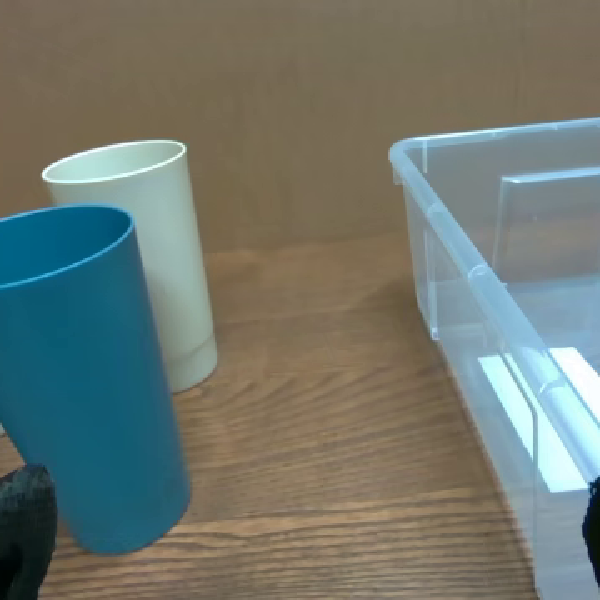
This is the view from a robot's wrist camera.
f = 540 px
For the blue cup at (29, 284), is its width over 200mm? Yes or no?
No
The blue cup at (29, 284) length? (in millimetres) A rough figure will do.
178mm
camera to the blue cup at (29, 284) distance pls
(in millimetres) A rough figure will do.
199mm
